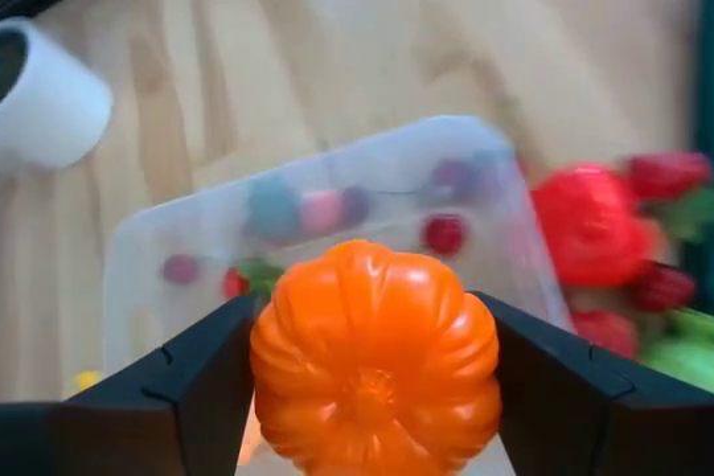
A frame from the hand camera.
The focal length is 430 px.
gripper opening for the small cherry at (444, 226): 2.2 centimetres
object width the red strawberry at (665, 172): 2.2 centimetres
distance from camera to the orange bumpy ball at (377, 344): 7.7 centimetres
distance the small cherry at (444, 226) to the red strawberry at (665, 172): 10.0 centimetres
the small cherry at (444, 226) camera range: 22.4 centimetres
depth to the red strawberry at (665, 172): 19.2 centimetres
